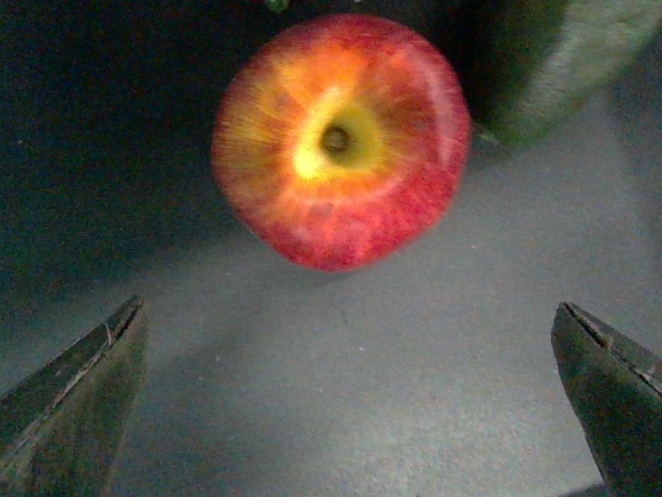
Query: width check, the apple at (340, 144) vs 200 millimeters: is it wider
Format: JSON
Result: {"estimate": false}
